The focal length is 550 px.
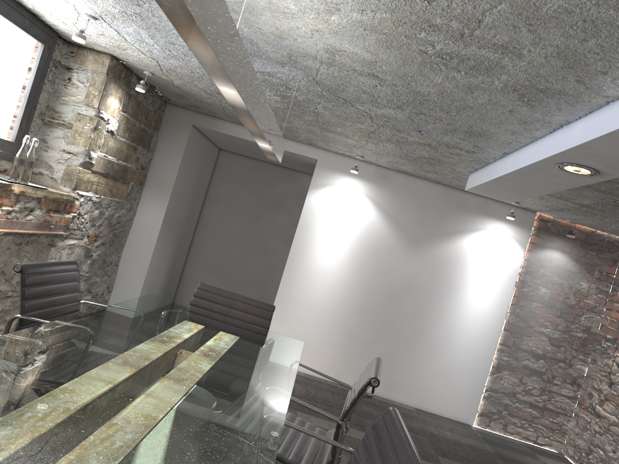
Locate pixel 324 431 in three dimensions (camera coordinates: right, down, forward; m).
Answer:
(0.07, 0.93, 2.55)

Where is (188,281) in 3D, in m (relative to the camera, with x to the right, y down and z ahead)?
(-1.50, 0.61, 6.74)

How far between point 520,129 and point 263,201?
13.7 feet

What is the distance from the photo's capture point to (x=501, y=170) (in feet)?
11.6

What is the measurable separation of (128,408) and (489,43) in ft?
5.67

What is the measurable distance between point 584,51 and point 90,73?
3423 millimetres

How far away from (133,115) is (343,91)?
227 centimetres

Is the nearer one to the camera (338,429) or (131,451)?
(131,451)

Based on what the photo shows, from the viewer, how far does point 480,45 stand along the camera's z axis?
6.72ft

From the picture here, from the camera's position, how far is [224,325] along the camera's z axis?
2827 mm

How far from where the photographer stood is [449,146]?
3.74 metres

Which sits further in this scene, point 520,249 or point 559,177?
point 520,249

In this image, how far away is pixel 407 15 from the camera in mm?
1985

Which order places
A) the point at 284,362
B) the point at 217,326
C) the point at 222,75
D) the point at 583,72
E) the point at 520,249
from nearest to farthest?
the point at 222,75, the point at 583,72, the point at 284,362, the point at 217,326, the point at 520,249

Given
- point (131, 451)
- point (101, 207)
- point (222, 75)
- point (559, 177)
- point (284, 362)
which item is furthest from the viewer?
point (101, 207)

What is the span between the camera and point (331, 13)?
2177mm

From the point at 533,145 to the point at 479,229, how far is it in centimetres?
232

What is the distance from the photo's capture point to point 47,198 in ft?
12.0

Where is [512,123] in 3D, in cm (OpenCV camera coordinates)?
(106, -57, 283)

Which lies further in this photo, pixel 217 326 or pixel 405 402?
pixel 405 402

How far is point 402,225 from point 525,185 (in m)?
1.83

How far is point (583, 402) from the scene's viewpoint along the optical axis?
11.3 feet

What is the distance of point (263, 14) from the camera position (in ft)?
7.85
